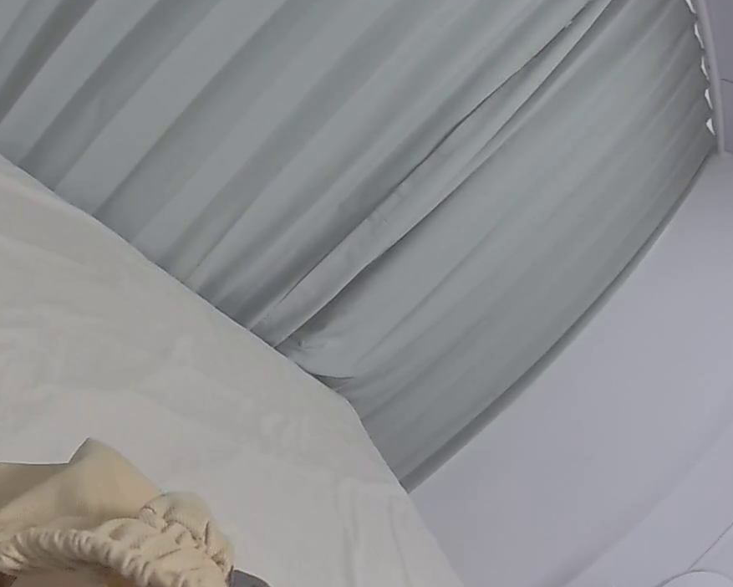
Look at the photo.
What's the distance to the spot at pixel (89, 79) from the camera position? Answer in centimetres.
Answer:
86.2
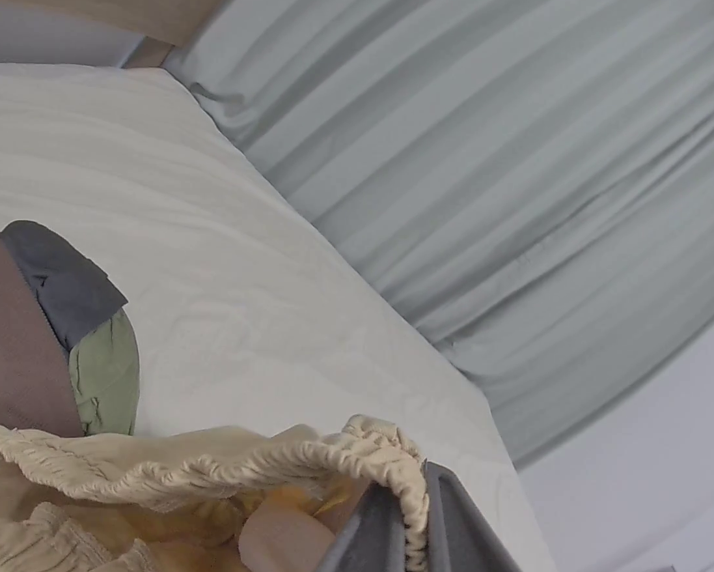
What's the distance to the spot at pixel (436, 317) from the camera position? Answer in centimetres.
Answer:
141.5
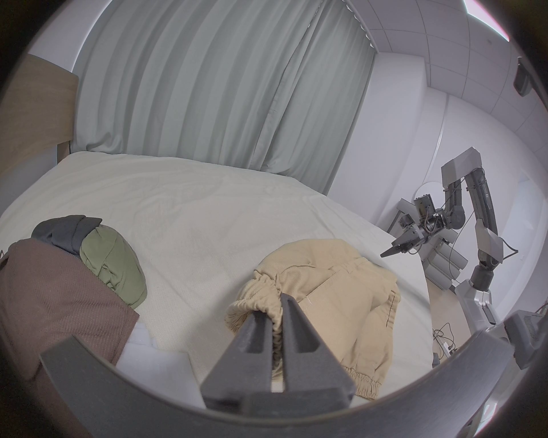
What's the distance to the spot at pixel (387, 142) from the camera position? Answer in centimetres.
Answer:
161.9
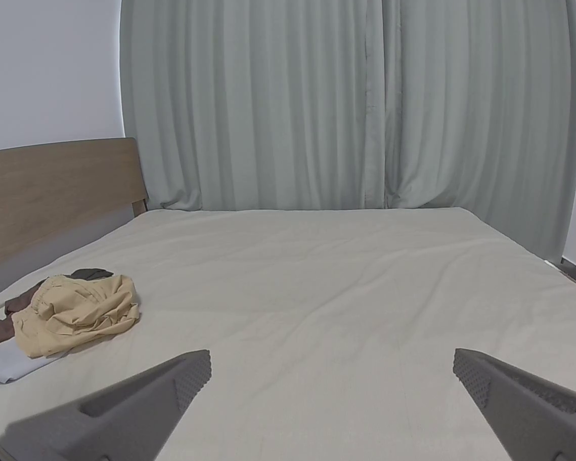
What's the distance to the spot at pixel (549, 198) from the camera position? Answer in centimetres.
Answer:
109.6
